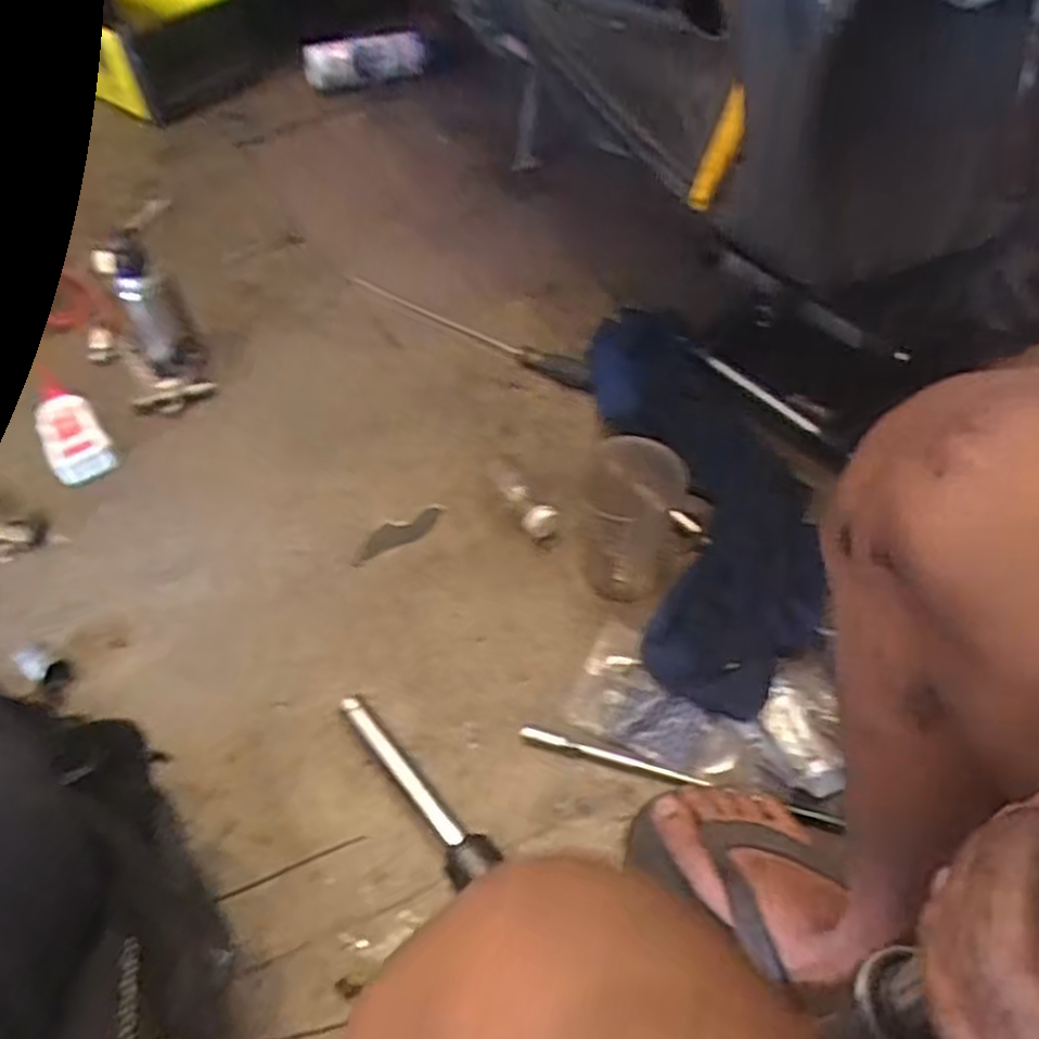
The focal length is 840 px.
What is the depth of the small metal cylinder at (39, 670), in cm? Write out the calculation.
Edges: (13, 655), (71, 681)
Physical size ~ 5.7 cm
Size in the image = sqrt((71 - 13)**2 + (681 - 655)**2) = 64 px
Distance = focal length * physical size / size in the image = 840 * 5.7 / 64 = 74.8 cm
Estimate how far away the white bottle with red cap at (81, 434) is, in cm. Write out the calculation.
Edges: (40, 366), (96, 479)
Physical size ~ 14.4 cm
Size in the image = sqrt((96 - 40)**2 + (479 - 366)**2) = 126 px
Distance = focal length * physical size / size in the image = 840 * 14.4 / 126 = 96.0 cm
